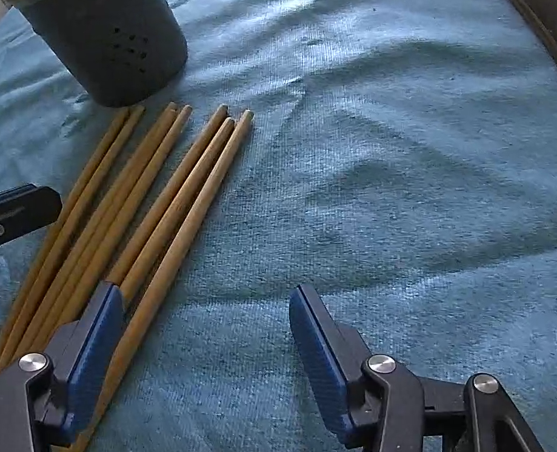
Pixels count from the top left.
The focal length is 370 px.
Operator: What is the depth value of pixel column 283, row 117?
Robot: 17.4 centimetres
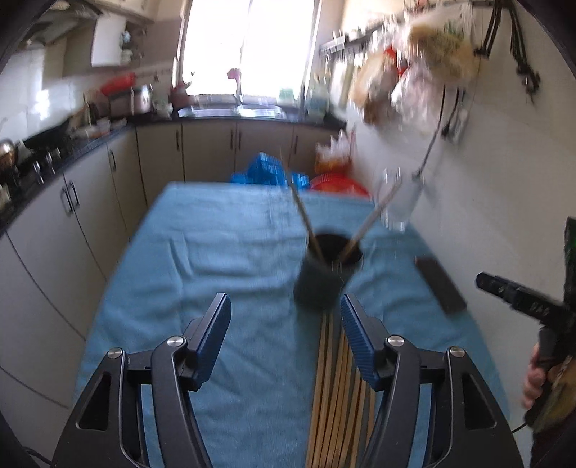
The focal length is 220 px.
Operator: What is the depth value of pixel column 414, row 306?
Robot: 35.1 centimetres
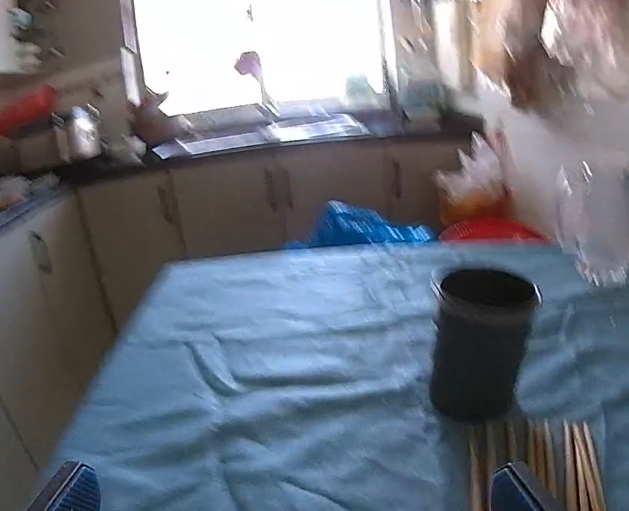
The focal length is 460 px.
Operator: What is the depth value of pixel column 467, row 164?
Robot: 129.6 centimetres
